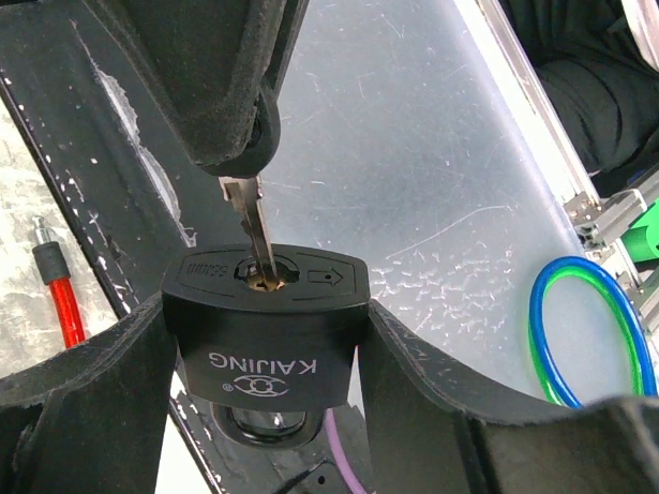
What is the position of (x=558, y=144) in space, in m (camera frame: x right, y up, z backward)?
(0.293, 0.132, -0.618)

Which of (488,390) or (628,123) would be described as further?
(628,123)

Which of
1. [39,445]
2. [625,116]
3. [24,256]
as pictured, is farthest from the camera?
[625,116]

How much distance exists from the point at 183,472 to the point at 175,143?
0.796ft

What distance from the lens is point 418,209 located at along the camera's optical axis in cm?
47.0

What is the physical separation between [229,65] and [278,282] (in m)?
0.060

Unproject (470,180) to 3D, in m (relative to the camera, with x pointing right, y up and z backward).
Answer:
(0.152, 0.072, -0.517)

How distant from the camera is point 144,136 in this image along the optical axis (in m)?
0.344

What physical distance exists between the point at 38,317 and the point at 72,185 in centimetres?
9.4

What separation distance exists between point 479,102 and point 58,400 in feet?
1.867

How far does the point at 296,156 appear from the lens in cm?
41.0

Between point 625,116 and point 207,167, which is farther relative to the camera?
point 625,116

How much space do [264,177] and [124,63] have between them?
139mm

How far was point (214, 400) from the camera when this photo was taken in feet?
0.467

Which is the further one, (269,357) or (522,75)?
(522,75)

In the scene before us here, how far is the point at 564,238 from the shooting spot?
57.8cm

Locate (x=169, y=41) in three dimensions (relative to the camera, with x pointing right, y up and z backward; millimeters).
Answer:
(-30, 39, -86)

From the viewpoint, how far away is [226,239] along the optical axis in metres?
0.358

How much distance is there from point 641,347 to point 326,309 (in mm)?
585

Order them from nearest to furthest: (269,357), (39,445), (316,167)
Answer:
1. (39,445)
2. (269,357)
3. (316,167)

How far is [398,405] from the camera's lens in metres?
0.089

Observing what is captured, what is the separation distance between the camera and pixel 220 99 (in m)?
0.091

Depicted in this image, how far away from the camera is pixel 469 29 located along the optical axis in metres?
0.577
